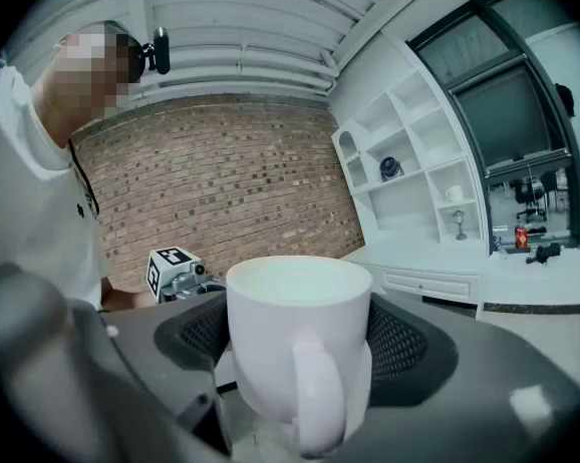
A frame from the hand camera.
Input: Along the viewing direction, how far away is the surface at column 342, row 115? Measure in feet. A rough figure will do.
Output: 5 ft.
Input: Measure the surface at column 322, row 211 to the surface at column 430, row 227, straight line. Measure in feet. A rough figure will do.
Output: 3 ft.
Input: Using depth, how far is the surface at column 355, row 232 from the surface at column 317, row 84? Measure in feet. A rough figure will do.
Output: 5 ft.
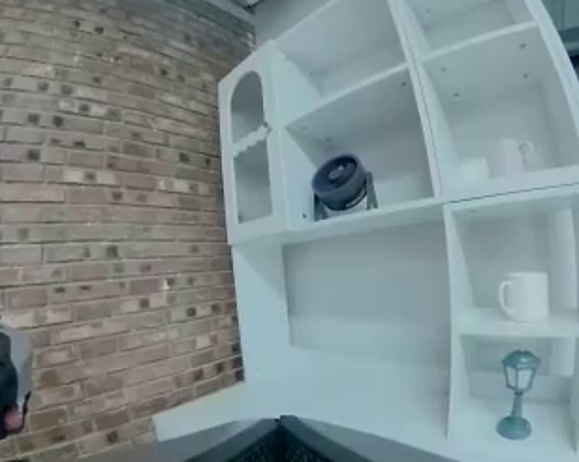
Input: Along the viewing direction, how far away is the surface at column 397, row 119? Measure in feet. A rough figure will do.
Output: 3 ft.
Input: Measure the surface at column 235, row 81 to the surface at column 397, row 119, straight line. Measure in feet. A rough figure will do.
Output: 2 ft.
